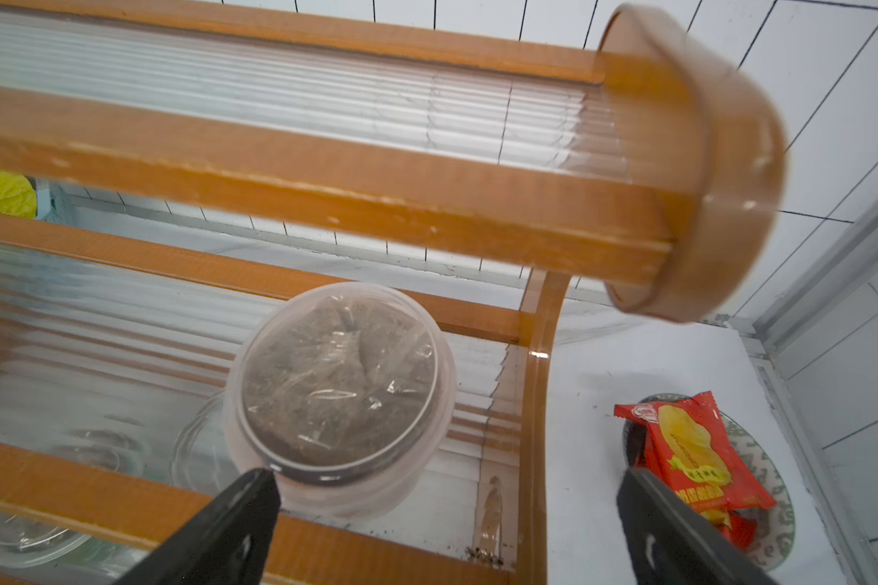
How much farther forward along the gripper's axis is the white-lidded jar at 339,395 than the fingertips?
Around 0.031 metres.
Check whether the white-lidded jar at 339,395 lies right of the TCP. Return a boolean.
False
